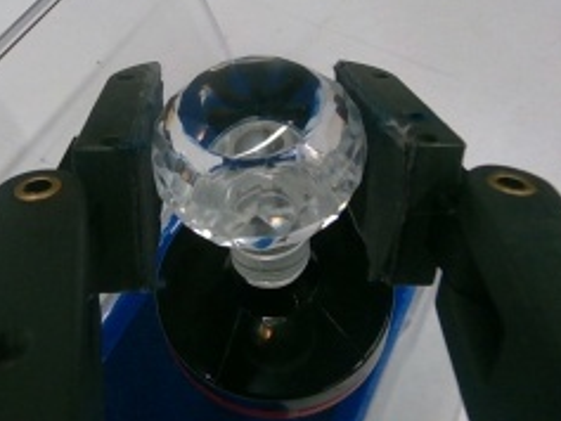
how wide the faceted crystal knob at (259, 138) is in cm? No need to be exact.
Answer: 4
How far does the camera sit from the faceted crystal knob at (259, 138) in cm? No need to be exact.
Answer: 9
